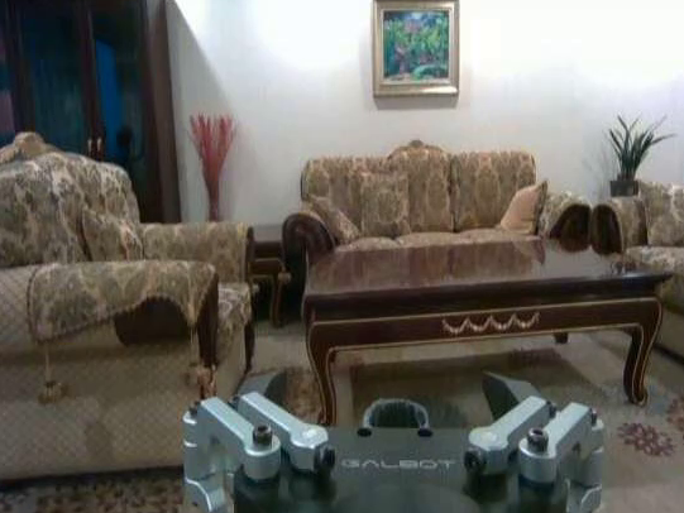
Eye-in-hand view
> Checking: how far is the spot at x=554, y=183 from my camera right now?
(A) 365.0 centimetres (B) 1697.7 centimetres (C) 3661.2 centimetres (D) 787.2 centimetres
(A) 365.0 centimetres
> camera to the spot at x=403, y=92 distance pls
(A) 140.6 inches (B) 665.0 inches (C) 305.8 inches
(A) 140.6 inches
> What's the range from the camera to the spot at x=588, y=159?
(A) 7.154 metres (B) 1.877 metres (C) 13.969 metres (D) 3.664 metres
(D) 3.664 metres
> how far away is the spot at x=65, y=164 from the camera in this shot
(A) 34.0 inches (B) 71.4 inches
(B) 71.4 inches
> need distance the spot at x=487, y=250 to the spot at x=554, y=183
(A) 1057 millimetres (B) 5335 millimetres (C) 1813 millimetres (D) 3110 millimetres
(C) 1813 millimetres
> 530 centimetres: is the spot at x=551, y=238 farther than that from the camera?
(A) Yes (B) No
(B) No
